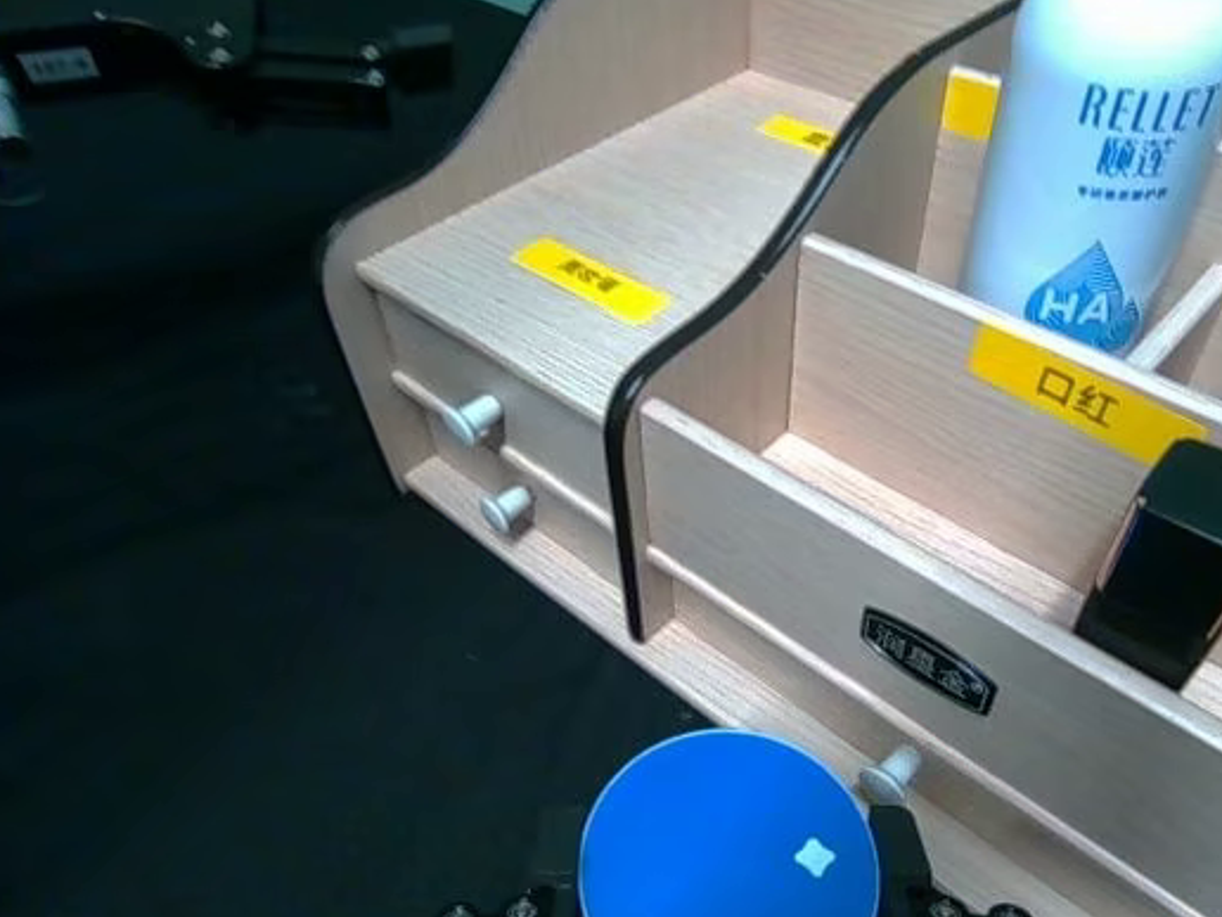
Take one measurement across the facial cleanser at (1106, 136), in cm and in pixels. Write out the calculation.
Physical size ≈ 4.3 cm
Opposite edges: (1001, 95), (1206, 175)
Size in pixels = √((1206 - 1001)² + (175 - 95)²) = 220 px
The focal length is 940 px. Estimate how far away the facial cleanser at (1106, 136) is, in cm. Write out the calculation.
Distance from the camera = focal length × physical size / size in pixels = 940 × 4.3 / 220 = 18.4 cm
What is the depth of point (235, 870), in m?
0.231
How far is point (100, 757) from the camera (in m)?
0.254
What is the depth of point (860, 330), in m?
0.223
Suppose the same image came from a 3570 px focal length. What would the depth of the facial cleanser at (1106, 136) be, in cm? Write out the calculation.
Distance from the camera = focal length × physical size / size in pixels = 3570 × 4.3 / 220 = 69.8 cm
